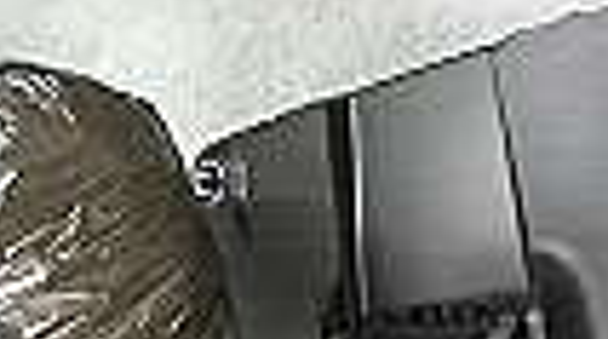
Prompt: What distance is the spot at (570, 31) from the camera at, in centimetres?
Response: Approximately 39.6 cm

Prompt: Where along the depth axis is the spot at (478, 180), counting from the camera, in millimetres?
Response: Approximately 476 mm

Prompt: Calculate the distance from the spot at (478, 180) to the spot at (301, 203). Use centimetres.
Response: Approximately 19.5 cm

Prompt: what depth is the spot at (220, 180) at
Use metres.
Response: Approximately 0.639 m

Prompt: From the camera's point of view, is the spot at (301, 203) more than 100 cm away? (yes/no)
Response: No

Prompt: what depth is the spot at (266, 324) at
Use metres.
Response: Approximately 0.587 m

